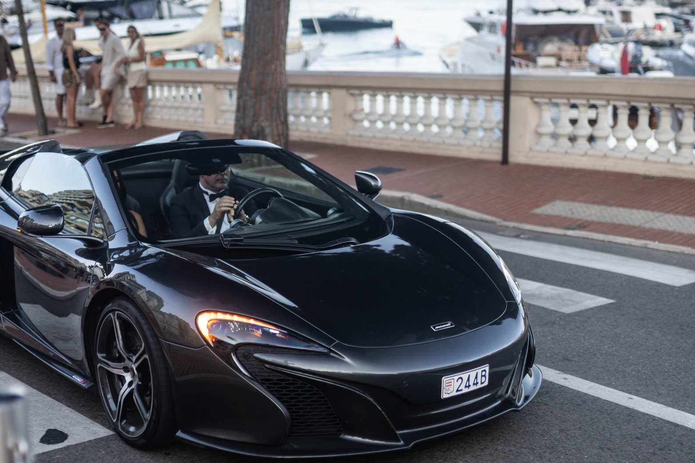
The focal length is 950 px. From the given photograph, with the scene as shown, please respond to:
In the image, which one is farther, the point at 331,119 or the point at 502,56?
the point at 502,56

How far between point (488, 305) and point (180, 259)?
4.68 feet

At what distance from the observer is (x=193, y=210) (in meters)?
4.92

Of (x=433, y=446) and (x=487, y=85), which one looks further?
(x=487, y=85)

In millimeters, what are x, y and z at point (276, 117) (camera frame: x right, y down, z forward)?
(-1030, -1638, 13900)

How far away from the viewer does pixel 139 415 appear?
4.36m

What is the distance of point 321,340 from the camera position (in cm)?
384

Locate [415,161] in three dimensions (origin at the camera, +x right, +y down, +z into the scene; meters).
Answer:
(0.96, -0.99, 13.50)

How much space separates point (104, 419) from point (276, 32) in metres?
9.61

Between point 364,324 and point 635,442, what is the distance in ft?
4.78

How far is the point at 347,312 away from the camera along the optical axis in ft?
13.2

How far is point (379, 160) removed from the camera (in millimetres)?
13669

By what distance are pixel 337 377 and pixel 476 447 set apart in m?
0.94

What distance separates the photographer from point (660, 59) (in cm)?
3965

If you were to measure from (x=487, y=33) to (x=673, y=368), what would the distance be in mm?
33381

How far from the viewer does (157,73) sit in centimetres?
1888

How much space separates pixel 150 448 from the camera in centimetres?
427

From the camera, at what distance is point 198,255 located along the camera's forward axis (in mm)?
4418

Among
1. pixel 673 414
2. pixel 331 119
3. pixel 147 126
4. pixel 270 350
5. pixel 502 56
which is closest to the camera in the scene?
pixel 270 350

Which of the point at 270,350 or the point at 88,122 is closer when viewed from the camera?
the point at 270,350

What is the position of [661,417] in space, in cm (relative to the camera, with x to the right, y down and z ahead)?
(156, 92, 466)

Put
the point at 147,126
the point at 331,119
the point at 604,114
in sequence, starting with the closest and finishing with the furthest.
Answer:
the point at 604,114, the point at 331,119, the point at 147,126

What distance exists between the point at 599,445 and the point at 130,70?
620 inches
